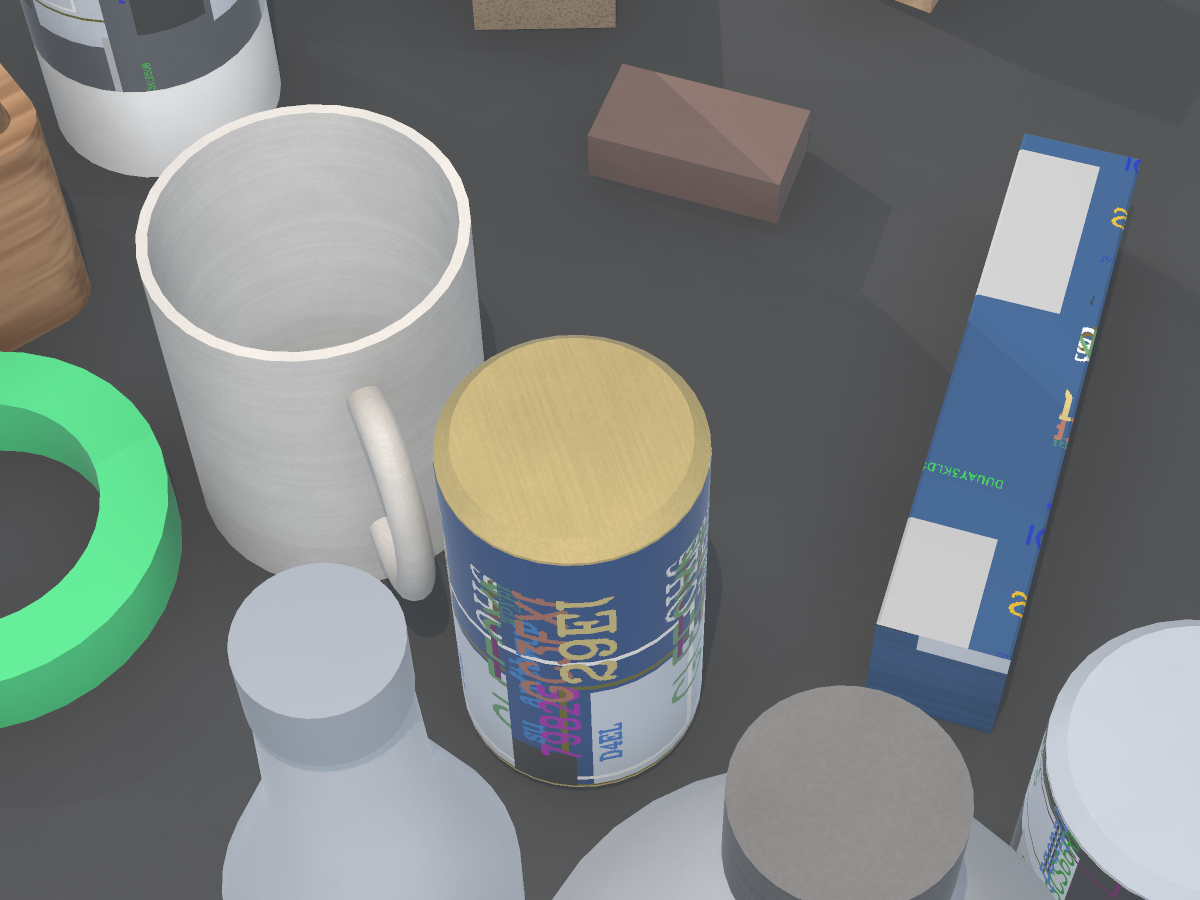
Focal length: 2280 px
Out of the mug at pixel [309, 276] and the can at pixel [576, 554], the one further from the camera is the mug.
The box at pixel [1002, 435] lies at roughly 0.63 m from the camera.
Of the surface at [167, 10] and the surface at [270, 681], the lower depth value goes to the surface at [270, 681].
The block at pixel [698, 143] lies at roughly 0.73 m from the camera.
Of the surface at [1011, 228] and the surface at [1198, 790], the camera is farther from the surface at [1011, 228].
